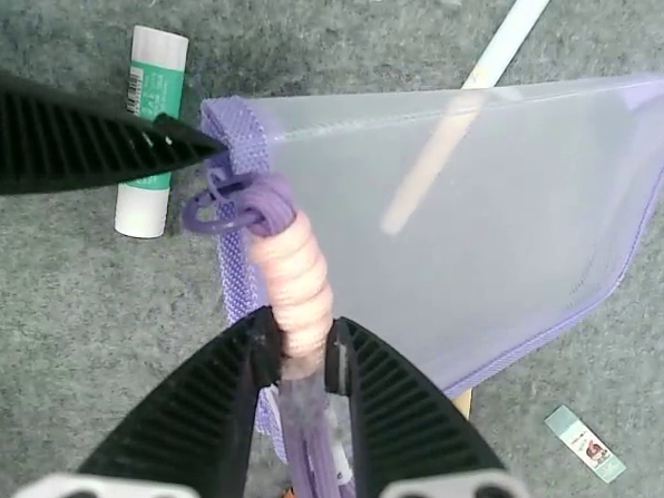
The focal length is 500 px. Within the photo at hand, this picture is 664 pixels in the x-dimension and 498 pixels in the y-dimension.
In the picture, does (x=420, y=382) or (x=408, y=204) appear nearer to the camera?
(x=420, y=382)

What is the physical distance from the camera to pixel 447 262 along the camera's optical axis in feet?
0.747

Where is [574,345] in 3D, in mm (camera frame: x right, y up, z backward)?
(136, -55, -282)

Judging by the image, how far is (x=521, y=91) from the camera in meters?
0.224

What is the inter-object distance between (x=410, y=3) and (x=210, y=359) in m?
0.173

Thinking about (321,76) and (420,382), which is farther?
(321,76)

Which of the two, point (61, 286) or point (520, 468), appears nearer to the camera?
point (61, 286)

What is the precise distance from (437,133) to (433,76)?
3.7 cm

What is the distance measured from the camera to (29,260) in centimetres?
22.0

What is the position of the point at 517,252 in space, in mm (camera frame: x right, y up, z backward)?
(89, -2, -240)

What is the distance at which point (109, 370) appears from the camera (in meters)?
0.243

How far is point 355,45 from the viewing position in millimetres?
211

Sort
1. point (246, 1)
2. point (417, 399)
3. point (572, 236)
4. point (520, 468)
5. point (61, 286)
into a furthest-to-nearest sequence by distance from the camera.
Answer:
point (520, 468), point (572, 236), point (61, 286), point (246, 1), point (417, 399)

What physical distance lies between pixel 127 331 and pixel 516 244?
18.8cm

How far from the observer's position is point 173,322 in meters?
0.240

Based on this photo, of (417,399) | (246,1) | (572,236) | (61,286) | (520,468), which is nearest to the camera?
(417,399)

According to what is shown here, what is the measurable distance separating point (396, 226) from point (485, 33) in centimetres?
9.4

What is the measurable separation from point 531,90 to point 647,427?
0.753 feet

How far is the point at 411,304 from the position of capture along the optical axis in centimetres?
23.4

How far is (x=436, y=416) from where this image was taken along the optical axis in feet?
0.299

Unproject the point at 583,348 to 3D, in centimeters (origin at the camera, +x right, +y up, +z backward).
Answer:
(14.2, -5.6, -28.4)

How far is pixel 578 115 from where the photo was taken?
0.762 ft

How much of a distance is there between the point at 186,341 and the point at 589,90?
0.733 feet
